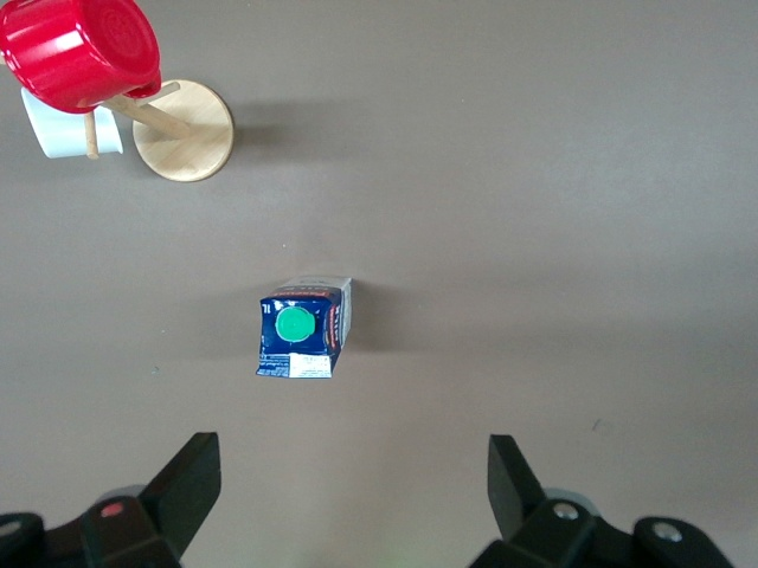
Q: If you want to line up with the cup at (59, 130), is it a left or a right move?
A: From what I can see, left.
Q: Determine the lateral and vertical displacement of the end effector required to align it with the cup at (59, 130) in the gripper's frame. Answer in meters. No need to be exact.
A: Go 0.29m to the left and 0.19m up.
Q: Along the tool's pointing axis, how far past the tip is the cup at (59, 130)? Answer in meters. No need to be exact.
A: The cup at (59, 130): 0.28m.
